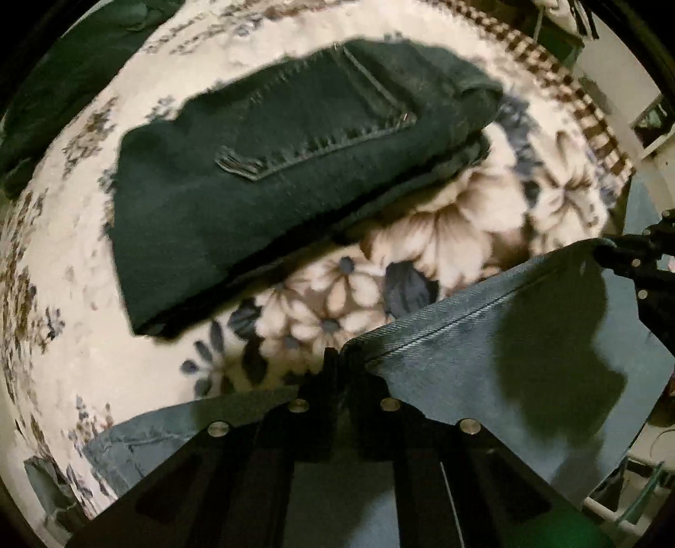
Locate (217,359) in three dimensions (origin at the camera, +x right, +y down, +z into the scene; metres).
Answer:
(-0.095, 0.056, 0.174)

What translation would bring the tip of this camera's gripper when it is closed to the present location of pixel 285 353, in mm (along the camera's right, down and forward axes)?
(-39, 12, 41)

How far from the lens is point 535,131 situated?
184mm

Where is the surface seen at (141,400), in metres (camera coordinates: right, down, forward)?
(-0.192, 0.110, 0.172)

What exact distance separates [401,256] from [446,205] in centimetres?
5.5

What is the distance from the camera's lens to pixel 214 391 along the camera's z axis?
17.0cm

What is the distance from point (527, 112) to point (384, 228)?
0.797 feet

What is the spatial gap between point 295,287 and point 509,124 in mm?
267

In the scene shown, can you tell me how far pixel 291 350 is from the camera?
17.2 centimetres

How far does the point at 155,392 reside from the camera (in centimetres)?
17.3

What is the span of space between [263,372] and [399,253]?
128 millimetres

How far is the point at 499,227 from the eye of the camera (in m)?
0.174

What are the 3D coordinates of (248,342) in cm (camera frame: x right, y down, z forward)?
(-6.7, 4.1, 17.4)

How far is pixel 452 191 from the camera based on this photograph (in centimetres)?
17.9

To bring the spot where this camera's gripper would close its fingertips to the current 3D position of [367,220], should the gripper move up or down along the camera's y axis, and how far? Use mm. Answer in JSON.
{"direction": "up", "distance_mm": 81}

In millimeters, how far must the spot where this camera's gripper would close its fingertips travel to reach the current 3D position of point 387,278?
68

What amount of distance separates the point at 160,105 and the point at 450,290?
0.442 m

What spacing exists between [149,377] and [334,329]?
0.178m

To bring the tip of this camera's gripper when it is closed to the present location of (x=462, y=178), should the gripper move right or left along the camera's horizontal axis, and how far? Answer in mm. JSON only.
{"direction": "right", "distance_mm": 97}

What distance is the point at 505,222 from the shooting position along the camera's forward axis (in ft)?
0.571

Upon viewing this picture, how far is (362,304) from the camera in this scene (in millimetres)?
174

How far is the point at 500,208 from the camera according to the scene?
17.6 centimetres
